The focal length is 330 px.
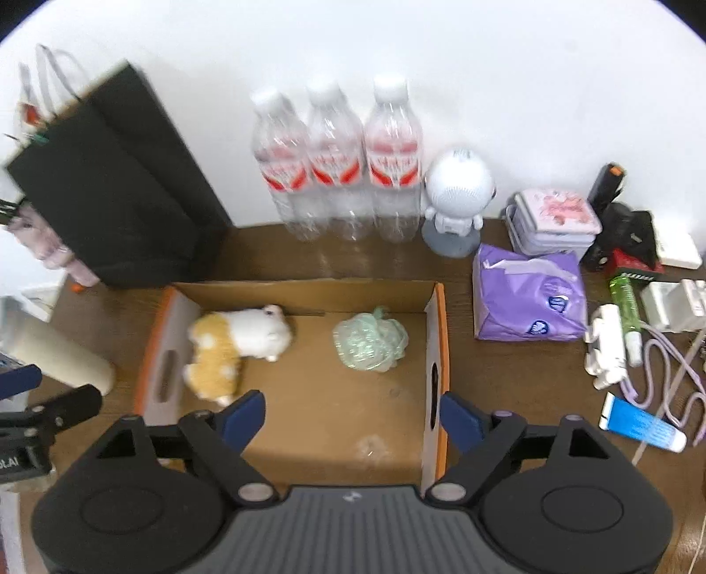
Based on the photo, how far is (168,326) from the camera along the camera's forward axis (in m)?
0.36

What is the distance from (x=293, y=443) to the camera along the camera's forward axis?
0.34 meters

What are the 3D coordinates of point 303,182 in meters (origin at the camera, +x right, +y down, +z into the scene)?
(-0.058, -0.157, 0.357)

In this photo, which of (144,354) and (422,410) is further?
(144,354)

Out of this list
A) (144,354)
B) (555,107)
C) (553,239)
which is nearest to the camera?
(555,107)

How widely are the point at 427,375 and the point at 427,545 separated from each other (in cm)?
31.3

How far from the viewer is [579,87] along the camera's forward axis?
8.91 inches

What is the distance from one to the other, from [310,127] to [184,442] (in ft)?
1.09

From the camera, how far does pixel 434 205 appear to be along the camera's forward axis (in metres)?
0.37

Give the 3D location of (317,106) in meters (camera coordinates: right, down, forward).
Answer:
(-0.036, -0.215, 0.284)

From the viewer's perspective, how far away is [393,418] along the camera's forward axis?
0.34 meters

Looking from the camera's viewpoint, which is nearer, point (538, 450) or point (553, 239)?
point (538, 450)

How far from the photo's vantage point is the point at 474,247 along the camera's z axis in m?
0.42

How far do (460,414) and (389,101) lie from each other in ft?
0.95

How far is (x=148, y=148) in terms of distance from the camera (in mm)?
293

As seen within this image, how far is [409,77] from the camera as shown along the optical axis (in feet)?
0.88

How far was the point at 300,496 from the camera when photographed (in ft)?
0.18

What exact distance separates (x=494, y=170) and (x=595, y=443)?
39.2 cm

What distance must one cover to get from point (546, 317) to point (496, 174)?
0.20 m

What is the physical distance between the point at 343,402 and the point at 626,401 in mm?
356

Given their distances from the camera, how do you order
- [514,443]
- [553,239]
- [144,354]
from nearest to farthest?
[514,443], [553,239], [144,354]

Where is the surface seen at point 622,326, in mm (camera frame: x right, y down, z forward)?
(341, 11, 313)

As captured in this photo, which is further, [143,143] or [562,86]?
[143,143]
